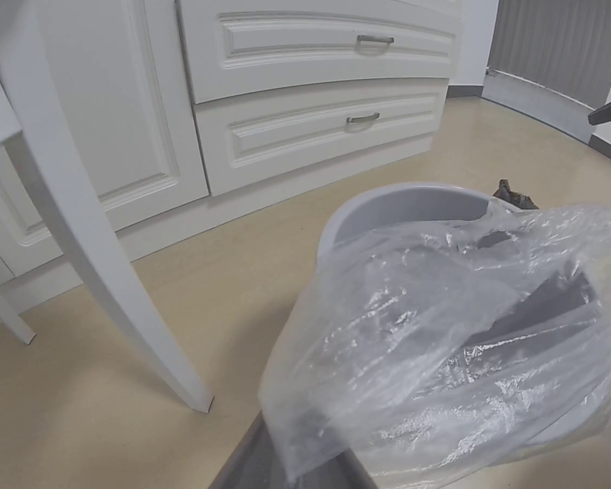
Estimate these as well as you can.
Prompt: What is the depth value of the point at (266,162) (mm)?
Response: Somewhere near 565 millimeters.

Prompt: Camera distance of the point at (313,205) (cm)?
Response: Depth: 65.9 centimeters.

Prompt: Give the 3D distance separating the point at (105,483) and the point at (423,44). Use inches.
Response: approx 41.3 inches

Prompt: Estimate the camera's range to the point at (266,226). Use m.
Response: The camera is 0.597 meters from the point at (266,226).

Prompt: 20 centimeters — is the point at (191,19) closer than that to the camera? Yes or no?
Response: No.

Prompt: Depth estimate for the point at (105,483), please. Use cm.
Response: Approximately 22.1 centimeters.

